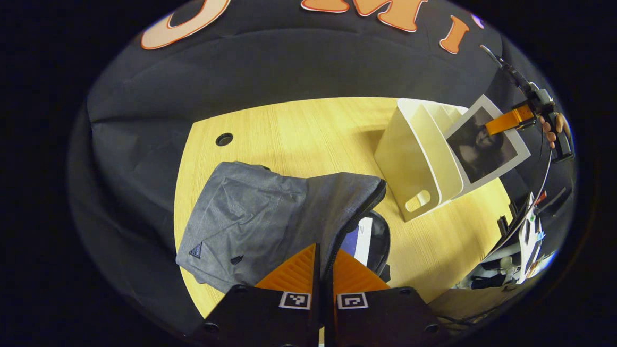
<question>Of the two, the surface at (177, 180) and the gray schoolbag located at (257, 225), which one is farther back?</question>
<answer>the surface at (177, 180)</answer>
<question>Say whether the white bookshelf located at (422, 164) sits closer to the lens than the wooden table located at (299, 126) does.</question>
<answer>yes</answer>
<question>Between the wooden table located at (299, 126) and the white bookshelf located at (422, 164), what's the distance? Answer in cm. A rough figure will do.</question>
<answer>35 centimetres</answer>
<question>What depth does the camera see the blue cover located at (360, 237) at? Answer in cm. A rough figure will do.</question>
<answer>27 centimetres</answer>
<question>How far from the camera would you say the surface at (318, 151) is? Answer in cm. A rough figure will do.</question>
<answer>44 centimetres</answer>
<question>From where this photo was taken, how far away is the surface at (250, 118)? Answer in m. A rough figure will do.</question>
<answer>0.51 metres</answer>
